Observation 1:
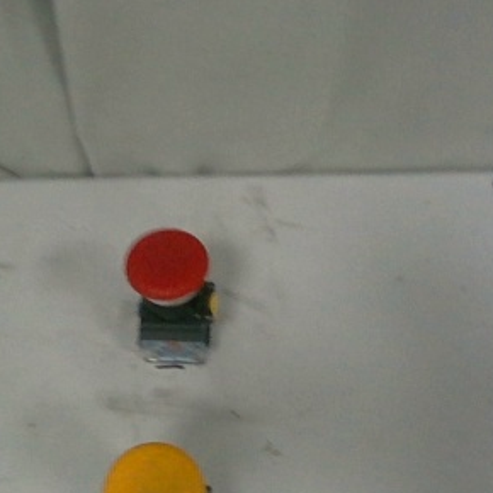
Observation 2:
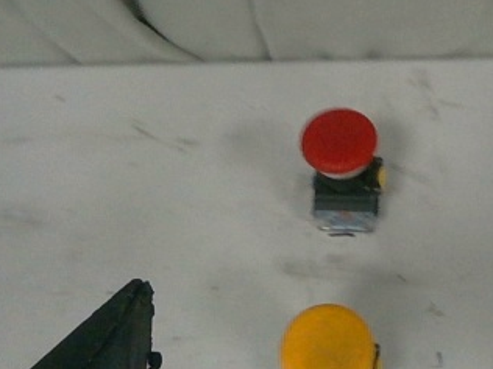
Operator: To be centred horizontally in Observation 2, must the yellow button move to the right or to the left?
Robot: left
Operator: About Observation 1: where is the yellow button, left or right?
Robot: left
